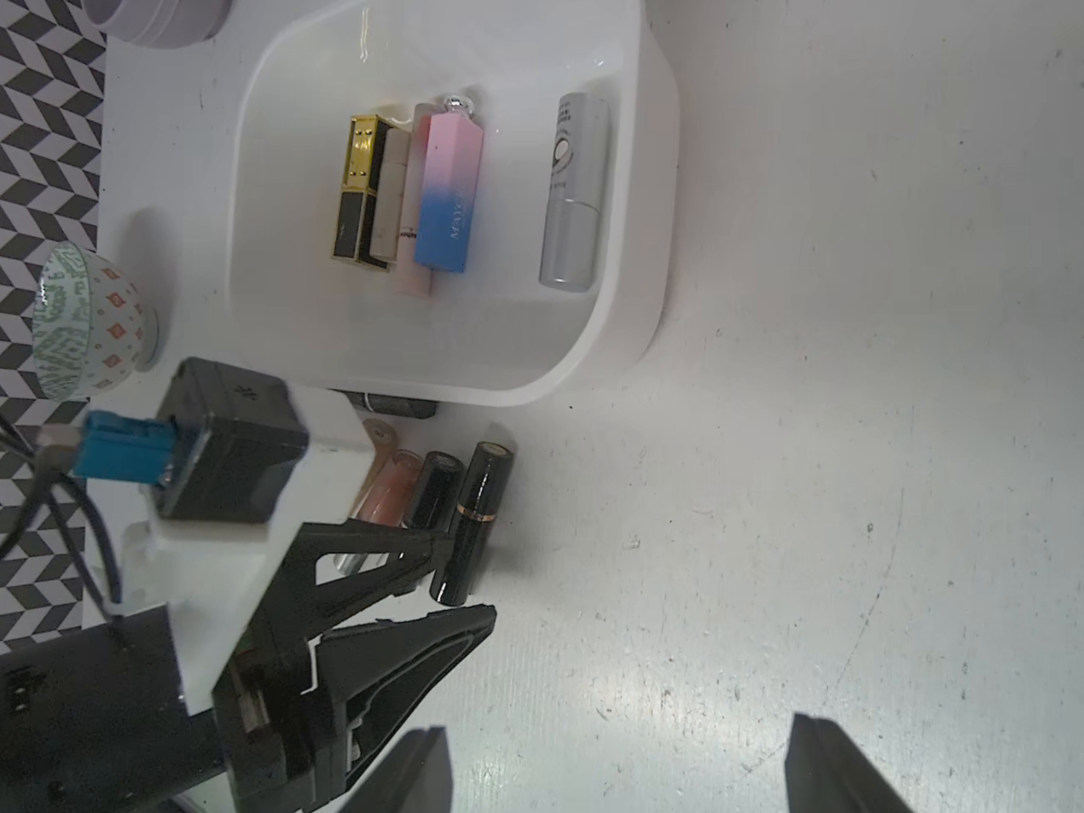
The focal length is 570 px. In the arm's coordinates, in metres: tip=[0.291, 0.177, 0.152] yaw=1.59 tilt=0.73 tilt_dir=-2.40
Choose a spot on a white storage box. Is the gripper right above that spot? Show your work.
White storage box: at (640, 62)
Going straight down, the gripper lands at: (775, 585)
Error right in the image ≈ -0.026 m
Error up in the image ≈ 0.165 m
Image right, in the arm's axes = (cos(yaw), sin(yaw)) = (cos(1.59), sin(1.59)) = (-0.019, 1.000)
Image up, in the arm's axes = (-sin(yaw), cos(yaw)) = (-1.000, -0.019)
Move = error right × image right + error up × image up = -0.026 × (-0.019, 1.000) + 0.165 × (-1.000, -0.019) = (-0.165, -0.029) m
New position = tip + move = (0.291, 0.177) + (-0.165, -0.029) = (0.126, 0.148) m
Distance to move = √((-0.165)² + (-0.029)²) = 0.168 m
Lined up (within 0.02 m)? 0.168 ≥ 0.02, so no
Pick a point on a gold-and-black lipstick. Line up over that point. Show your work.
Gold-and-black lipstick: at (359, 187)
Going straight down, the gripper lands at: (775, 585)
Error right in the image ≈ -0.214 m
Error up in the image ≈ 0.183 m
Image right, in the arm's axes = (cos(yaw), sin(yaw)) = (cos(1.59), sin(1.59)) = (-0.019, 1.000)
Image up, in the arm's axes = (-sin(yaw), cos(yaw)) = (-1.000, -0.019)
Move = error right × image right + error up × image up = -0.214 × (-0.019, 1.000) + 0.183 × (-1.000, -0.019) = (-0.179, -0.217) m
New position = tip + move = (0.291, 0.177) + (-0.179, -0.217) = (0.112, -0.040) m
Distance to move = √((-0.179)² + (-0.217)²) = 0.281 m
Lined up before the move (within 0.02 m)? 0.281 ≥ 0.02, so no
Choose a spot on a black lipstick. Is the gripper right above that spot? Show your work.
Black lipstick: at (480, 503)
Going straight down, the gripper lands at: (775, 585)
Error right in the image ≈ -0.136 m
Error up in the image ≈ 0.023 m
Image right, in the arm's axes = (cos(yaw), sin(yaw)) = (cos(1.59), sin(1.59)) = (-0.019, 1.000)
Image up, in the arm's axes = (-sin(yaw), cos(yaw)) = (-1.000, -0.019)
Move = error right × image right + error up × image up = -0.136 × (-0.019, 1.000) + 0.023 × (-1.000, -0.019) = (-0.020, -0.136) m
New position = tip + move = (0.291, 0.177) + (-0.020, -0.136) = (0.271, 0.041) m
Distance to move = √((-0.020)² + (-0.136)²) = 0.137 m
Lined up (within 0.02 m)? 0.137 ≥ 0.02, so no
